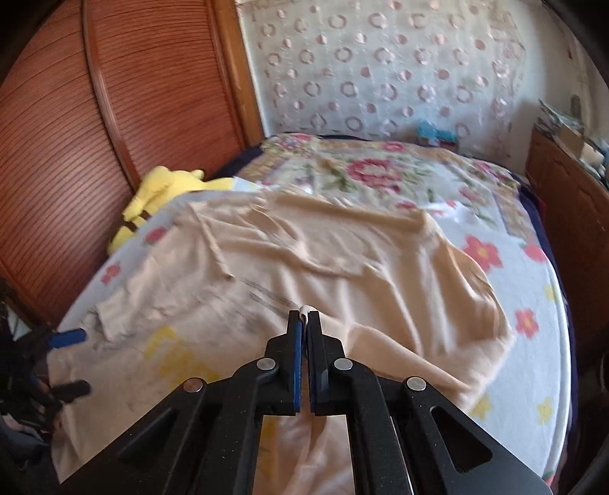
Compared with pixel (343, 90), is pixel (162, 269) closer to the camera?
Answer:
yes
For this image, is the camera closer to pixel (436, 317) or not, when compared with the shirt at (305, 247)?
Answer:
yes
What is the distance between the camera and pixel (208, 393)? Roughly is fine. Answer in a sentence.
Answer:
The depth is 7 centimeters.
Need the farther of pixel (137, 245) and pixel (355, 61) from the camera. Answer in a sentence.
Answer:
Pixel (355, 61) is more distant.
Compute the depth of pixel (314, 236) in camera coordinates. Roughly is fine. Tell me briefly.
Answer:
Approximately 27 centimeters.
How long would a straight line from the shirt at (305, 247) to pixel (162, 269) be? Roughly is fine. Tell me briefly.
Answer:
Just about 19 centimeters.
